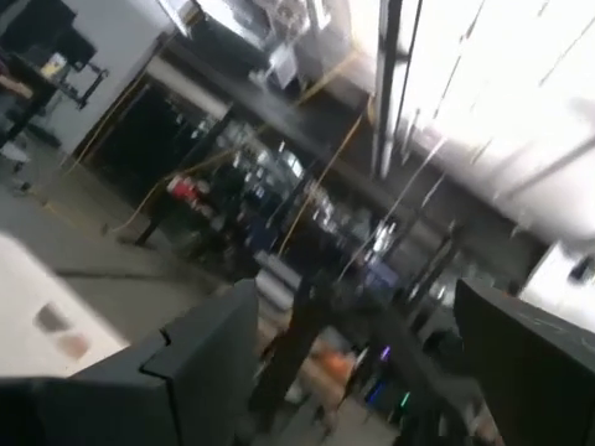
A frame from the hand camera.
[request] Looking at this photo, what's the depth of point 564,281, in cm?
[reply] Approximately 397.8 centimeters
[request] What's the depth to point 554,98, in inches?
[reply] Approximately 102.6 inches
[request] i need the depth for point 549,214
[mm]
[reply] Approximately 3853 millimeters
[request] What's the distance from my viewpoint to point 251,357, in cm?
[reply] Approximately 9.7 centimeters
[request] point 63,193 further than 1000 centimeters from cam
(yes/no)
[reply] No
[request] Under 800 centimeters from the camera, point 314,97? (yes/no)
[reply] Yes
